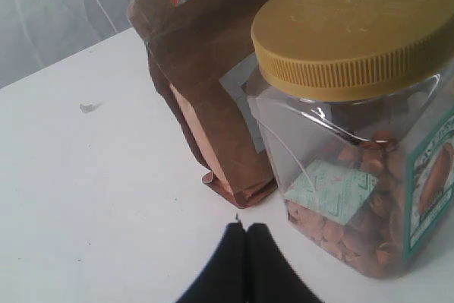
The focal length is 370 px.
Query: to bring the bag located at 198,41 to the lid located at 331,42, closer to camera or farther from camera?
Result: closer
Query: In which horizontal direction in the image should the gripper be moved to line up with the lid located at 331,42?
Result: right
Query: Which side should the gripper move toward to increase its distance from the bag located at 198,41?
Result: right
Query: Looking at the photo, should the gripper move up or down to decrease its distance from the lid located at 331,42?
Result: up
